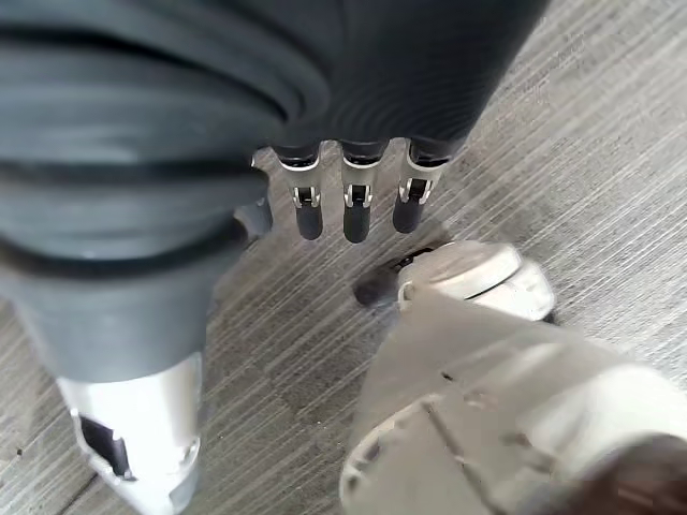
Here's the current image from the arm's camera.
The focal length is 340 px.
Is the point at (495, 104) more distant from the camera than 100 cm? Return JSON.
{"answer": false}
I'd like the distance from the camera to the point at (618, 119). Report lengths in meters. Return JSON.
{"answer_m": 0.510}
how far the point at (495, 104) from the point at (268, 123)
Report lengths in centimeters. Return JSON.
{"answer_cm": 61.1}
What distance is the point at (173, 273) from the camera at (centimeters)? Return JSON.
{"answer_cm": 5.3}
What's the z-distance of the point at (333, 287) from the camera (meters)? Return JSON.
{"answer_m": 0.632}
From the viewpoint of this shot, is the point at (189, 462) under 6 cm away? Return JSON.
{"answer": false}
